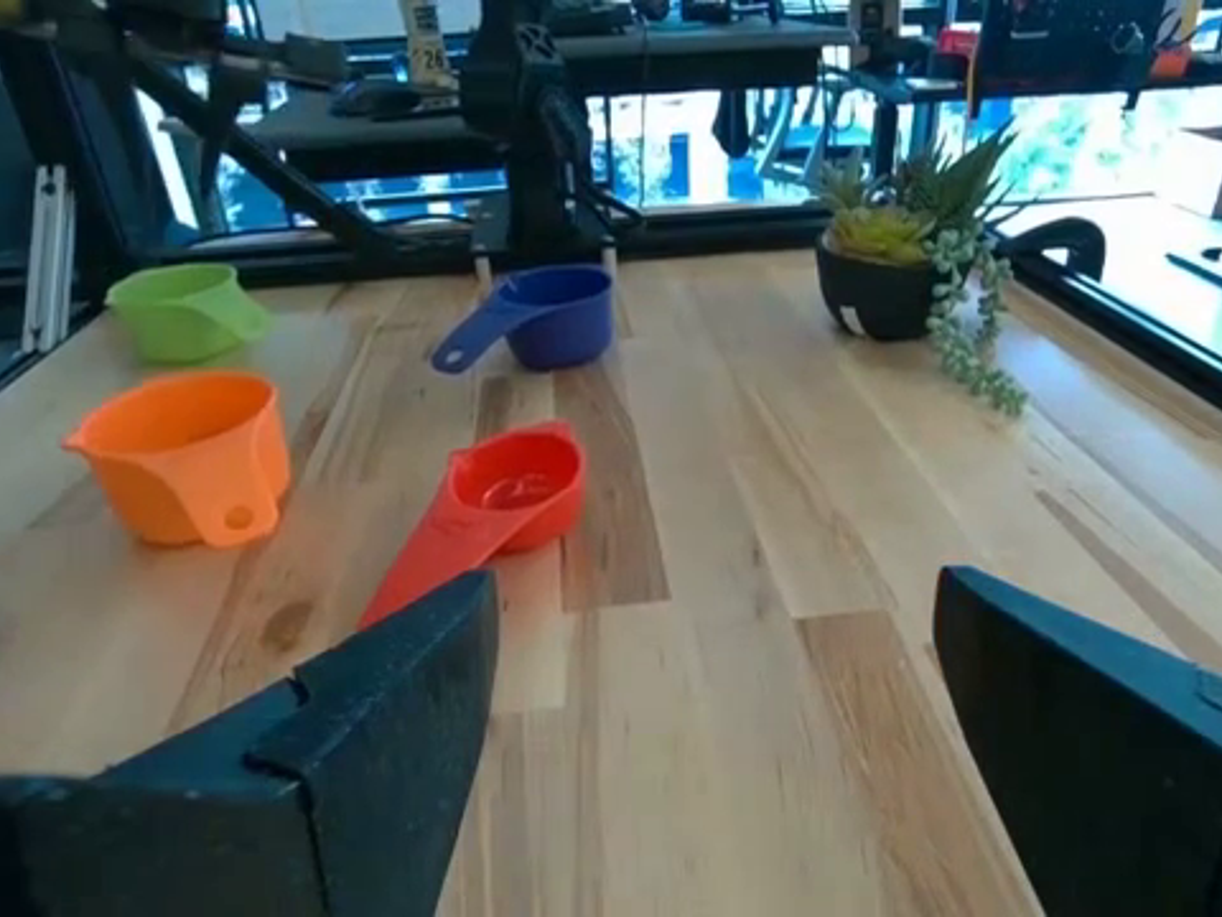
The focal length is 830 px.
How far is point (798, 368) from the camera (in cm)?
51.8
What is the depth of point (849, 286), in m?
0.532
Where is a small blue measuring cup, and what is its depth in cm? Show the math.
Position in the image: (561, 342)
Endpoints: (460, 321), (611, 316)
Apparent size = √((611 − 460)² + (321 − 316)²) = 151 px
Real size ≈ 9.3 cm
Depth = focal length × real size / apparent size = 830 × 9.3 / 151 = 51.1 cm
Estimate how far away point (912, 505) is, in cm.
38.5
